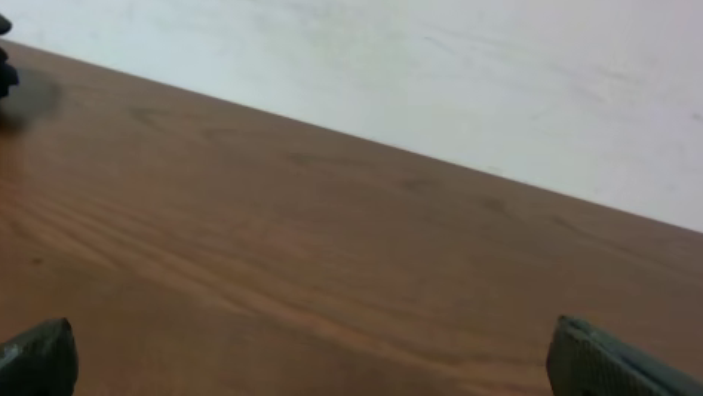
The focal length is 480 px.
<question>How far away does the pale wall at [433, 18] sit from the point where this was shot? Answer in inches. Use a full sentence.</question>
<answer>The pale wall at [433, 18] is at a depth of 21.2 inches.</answer>
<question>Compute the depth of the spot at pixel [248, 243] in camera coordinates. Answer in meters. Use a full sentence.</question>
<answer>The range from the camera to the spot at pixel [248, 243] is 0.395 meters.</answer>
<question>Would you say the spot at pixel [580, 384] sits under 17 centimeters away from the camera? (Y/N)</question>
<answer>Y</answer>
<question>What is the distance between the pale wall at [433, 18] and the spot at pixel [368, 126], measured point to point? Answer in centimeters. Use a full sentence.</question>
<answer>Measured point to point, the pale wall at [433, 18] and the spot at pixel [368, 126] are 15.0 centimeters apart.</answer>
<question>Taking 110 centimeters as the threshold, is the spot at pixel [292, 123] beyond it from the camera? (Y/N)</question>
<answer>N</answer>
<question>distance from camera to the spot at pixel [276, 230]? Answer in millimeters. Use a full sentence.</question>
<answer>From the viewpoint of this photo, the spot at pixel [276, 230] is 418 millimeters away.</answer>
